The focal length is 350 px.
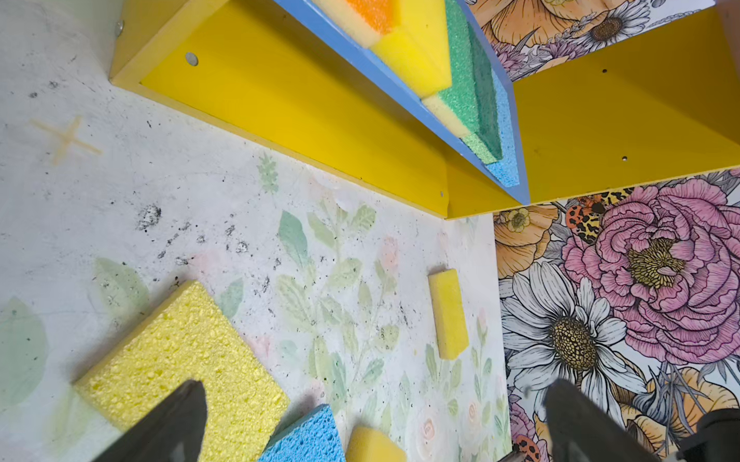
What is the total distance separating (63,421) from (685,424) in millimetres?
886

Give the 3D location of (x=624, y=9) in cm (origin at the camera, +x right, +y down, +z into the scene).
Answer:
(47.2, -38.5, 60.6)

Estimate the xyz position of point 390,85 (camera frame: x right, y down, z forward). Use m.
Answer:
(0.014, -0.093, 0.229)

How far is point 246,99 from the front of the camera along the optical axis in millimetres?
290

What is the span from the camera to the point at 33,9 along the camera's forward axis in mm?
195

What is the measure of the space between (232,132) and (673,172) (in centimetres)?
51.7

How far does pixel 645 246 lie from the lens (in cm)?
72.5

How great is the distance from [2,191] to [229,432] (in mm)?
186

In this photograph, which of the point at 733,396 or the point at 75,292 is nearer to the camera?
the point at 75,292

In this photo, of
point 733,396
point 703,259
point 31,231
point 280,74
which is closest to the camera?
point 31,231

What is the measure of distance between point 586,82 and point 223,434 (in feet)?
1.951

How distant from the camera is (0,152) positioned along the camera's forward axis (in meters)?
0.180

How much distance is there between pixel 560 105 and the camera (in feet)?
1.701

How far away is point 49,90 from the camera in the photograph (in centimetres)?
19.7

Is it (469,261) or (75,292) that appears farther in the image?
(469,261)

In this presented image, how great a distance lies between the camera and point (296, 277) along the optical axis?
0.328 m

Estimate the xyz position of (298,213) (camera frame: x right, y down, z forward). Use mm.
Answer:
(-68, -17, 339)

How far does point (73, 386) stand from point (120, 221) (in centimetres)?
8.6

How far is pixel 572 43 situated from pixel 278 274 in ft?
2.415

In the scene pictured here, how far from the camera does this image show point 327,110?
372 mm

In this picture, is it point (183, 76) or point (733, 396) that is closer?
point (183, 76)

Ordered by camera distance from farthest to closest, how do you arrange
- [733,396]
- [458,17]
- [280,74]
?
[733,396] > [280,74] > [458,17]

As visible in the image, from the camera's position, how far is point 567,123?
50.9 centimetres
